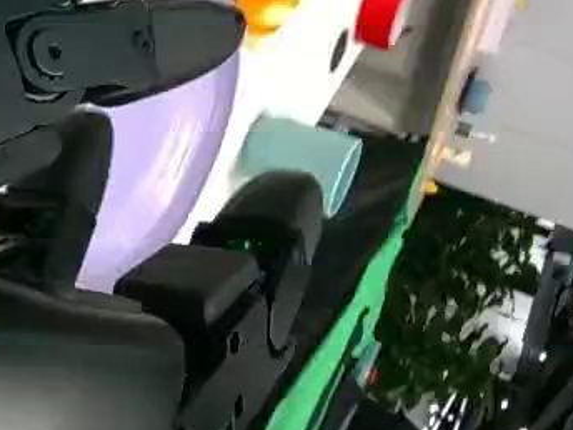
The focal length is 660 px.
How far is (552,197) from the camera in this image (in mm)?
2713

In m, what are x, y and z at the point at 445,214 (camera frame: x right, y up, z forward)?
(0.978, 0.009, 4.262)

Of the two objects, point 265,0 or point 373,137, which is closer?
point 265,0

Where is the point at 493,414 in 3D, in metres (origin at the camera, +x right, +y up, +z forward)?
(1.539, -1.500, 5.217)

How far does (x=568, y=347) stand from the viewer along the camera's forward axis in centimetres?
504.1

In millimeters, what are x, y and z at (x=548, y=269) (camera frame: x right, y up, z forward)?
(1849, -382, 4959)

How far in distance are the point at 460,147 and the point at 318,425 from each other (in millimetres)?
1574

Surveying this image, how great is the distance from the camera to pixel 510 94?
2.441 metres

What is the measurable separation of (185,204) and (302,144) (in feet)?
0.587

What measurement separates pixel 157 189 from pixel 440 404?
452.8cm

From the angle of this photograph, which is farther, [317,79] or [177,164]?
[317,79]

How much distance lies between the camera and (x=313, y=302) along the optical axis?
1.157 m

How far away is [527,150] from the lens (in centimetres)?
259.2

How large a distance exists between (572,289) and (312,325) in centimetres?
430.6

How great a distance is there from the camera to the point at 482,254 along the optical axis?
4.397 metres

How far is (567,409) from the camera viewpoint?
505.8 centimetres

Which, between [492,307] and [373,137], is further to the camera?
[492,307]

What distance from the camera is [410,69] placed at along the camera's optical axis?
2.349 metres

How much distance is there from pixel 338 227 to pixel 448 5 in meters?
1.270

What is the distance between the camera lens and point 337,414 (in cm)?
153.1

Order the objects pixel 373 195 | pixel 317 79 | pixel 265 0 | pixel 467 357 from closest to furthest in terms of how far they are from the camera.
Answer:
pixel 265 0 → pixel 317 79 → pixel 373 195 → pixel 467 357

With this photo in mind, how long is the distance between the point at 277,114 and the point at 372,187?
2.070 feet

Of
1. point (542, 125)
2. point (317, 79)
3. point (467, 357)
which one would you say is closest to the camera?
point (317, 79)
